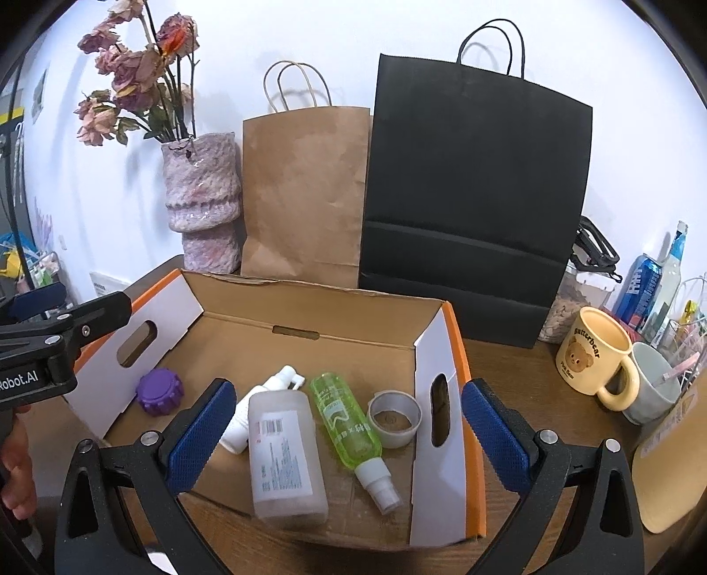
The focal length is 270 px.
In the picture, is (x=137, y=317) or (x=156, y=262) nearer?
(x=137, y=317)

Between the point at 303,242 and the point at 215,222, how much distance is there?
14.2cm

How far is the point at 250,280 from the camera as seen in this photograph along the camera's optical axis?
292 millimetres

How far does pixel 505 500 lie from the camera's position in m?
0.147

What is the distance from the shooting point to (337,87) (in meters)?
0.306

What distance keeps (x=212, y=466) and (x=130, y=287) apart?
1.334 ft

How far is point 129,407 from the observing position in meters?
0.192

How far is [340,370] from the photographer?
0.273m

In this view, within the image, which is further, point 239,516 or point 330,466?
point 330,466

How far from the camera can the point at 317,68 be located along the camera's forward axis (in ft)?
0.960

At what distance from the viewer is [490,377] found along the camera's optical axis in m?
0.269

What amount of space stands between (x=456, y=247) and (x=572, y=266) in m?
0.159

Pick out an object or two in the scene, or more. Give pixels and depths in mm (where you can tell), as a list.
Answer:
- brown bag (305, 194): 340 mm
- clear flat bottle (283, 460)
- tape roll (395, 418): 223 mm

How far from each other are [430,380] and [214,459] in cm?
20.0

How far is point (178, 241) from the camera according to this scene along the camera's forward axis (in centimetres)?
52.9

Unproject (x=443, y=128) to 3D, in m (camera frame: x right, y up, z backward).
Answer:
(0.095, 0.174, -0.224)

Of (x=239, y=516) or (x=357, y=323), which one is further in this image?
(x=357, y=323)

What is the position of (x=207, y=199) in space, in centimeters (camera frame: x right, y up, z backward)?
(-20.7, 14.7, -33.8)
